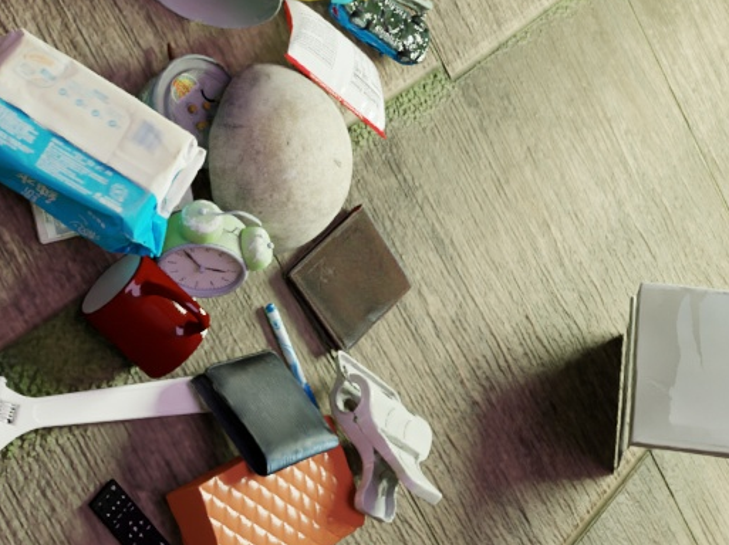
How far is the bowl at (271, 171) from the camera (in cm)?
118.0
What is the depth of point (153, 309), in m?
1.044
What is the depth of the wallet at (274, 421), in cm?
113.2
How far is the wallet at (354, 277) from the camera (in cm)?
126.4
